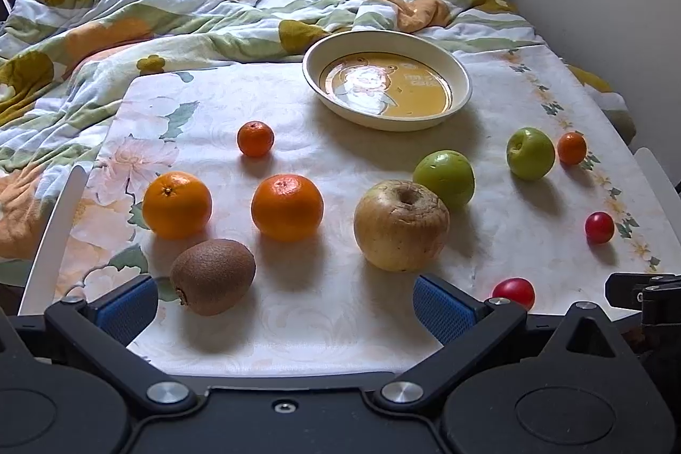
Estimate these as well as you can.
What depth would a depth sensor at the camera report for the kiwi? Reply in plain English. The camera is 10.5 in from the kiwi.
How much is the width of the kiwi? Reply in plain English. Around 2.4 in across.
